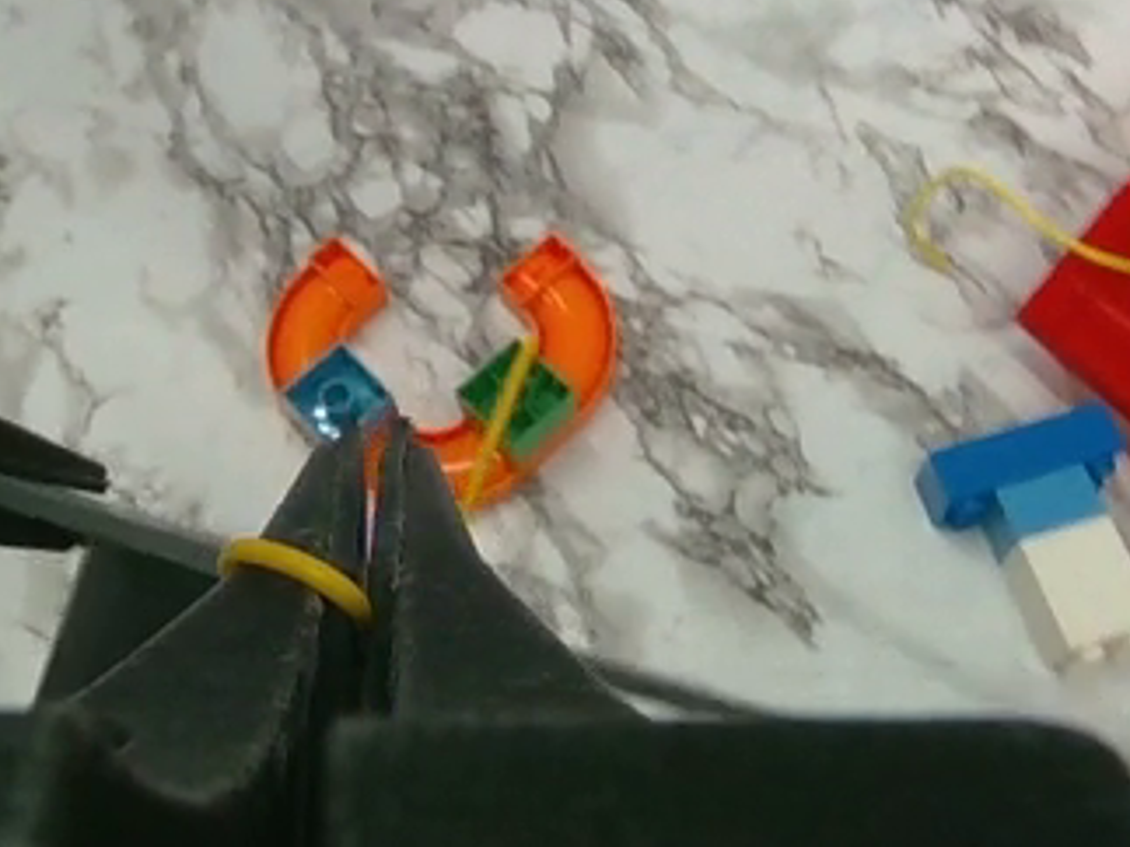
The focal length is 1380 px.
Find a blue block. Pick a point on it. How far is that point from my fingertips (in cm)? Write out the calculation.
Where the fingertips would meet: at (379, 469), depth ≈ 14.9 cm
Blue block: at (960, 481), depth ≈ 47.4 cm
Ahead = object depth - fingertip depth = 47.4 - 14.9 = 32.5 cm
Right of the fingertips ≈ 18.8 cm
Down from the fingertips ≈ 4.7 cm
Distance = √(ahead² + right² + down²) = √(32.5² + 18.8² + 4.7²) = 37.8 cm
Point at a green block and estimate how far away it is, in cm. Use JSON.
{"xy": [547, 400], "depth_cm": 51.5}
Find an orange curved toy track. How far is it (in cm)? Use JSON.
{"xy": [337, 295], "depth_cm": 56.4}
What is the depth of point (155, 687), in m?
0.08
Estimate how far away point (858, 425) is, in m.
0.52
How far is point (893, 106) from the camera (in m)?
0.58
